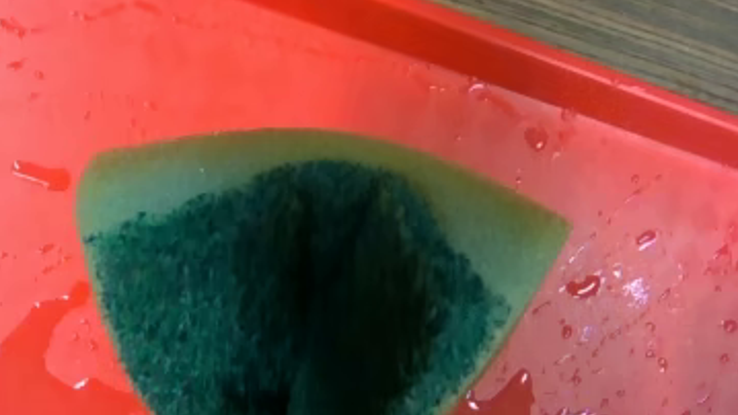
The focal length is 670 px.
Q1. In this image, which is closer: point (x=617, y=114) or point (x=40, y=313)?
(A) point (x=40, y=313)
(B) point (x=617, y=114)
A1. (A) point (x=40, y=313)

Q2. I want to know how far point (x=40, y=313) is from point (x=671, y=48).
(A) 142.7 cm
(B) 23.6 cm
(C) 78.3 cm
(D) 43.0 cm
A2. (B) 23.6 cm

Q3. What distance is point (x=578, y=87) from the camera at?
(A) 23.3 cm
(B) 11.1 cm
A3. (A) 23.3 cm

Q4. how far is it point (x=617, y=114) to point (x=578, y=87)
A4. 2.2 cm

